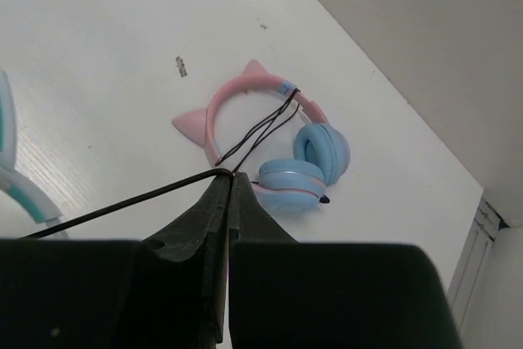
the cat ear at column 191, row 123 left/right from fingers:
6.6cm to the left
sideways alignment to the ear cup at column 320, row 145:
10.2cm to the right
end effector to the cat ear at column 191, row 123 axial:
22.1cm
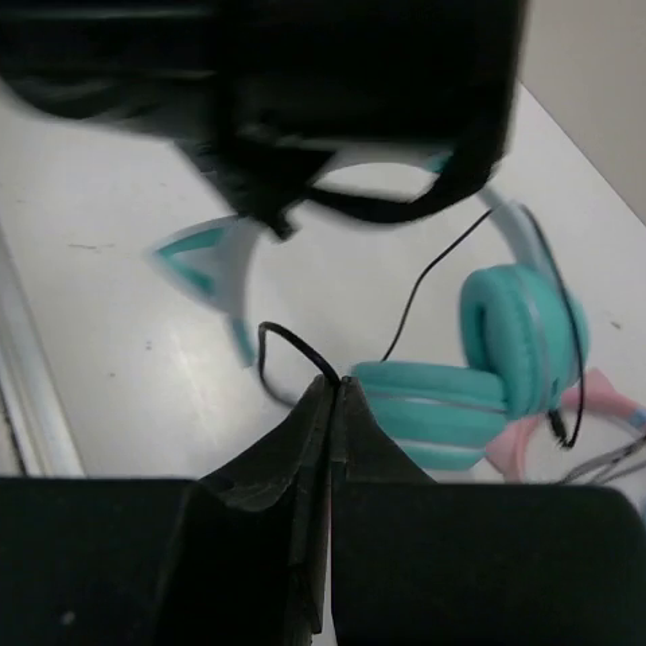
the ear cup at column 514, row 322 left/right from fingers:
8.7cm to the right
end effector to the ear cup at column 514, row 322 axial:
9.6cm
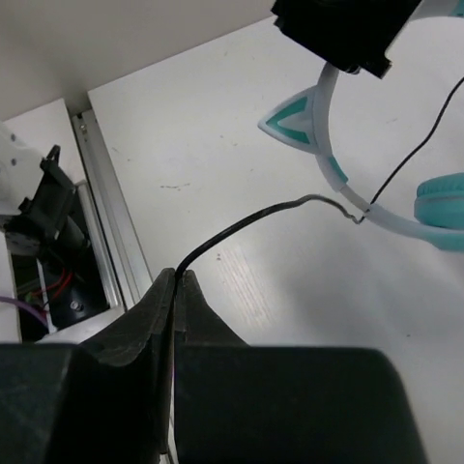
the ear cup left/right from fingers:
17.7cm to the right
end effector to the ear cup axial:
9.2cm
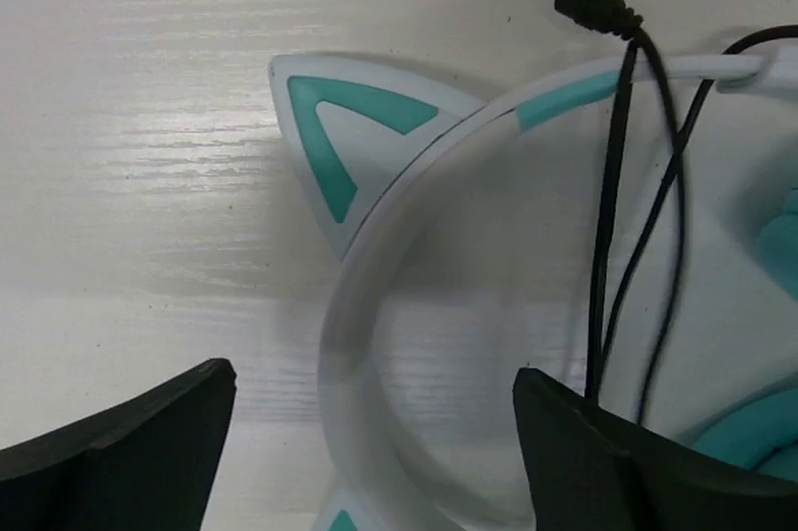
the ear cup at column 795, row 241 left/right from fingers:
11.1cm to the right
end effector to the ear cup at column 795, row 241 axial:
2.2cm
